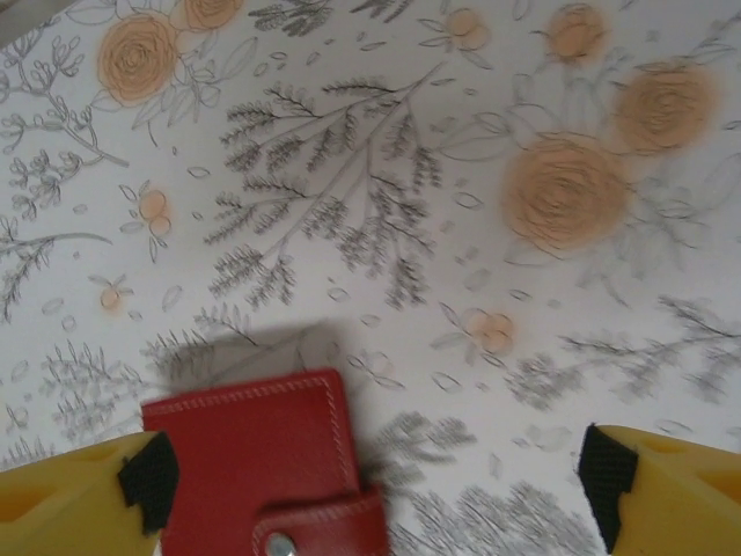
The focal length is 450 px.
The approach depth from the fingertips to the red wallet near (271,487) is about 0.035 meters.
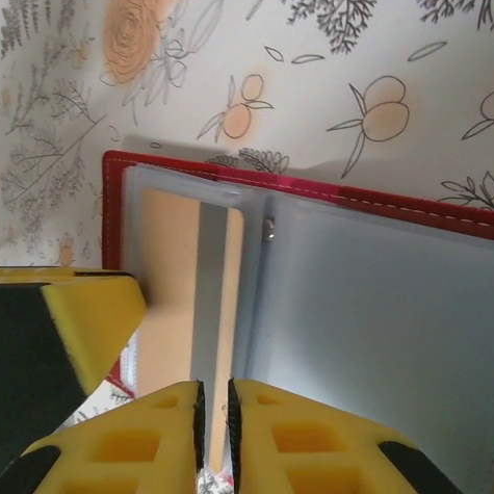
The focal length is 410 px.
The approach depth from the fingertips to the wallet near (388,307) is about 0.008 meters.
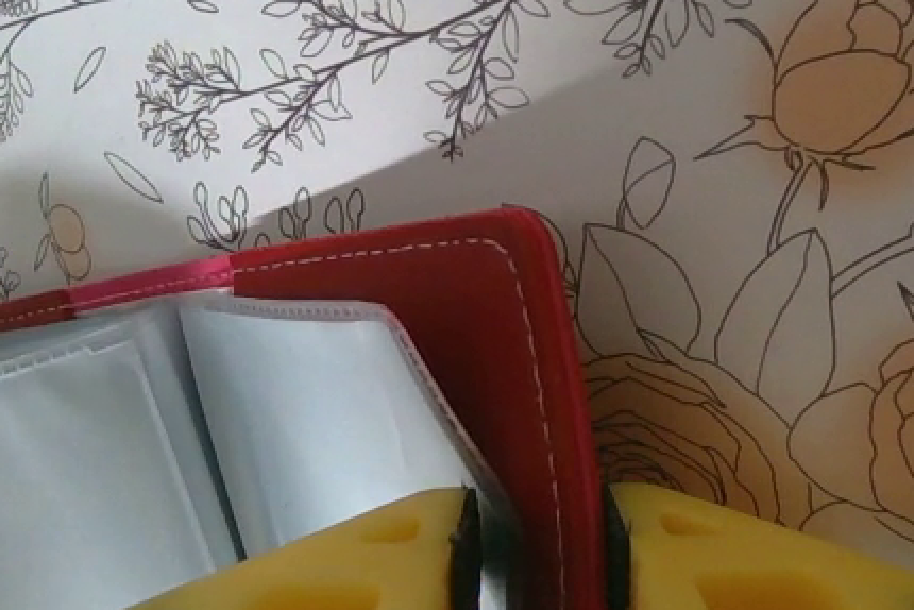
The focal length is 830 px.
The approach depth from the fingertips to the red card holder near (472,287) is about 0.013 meters.
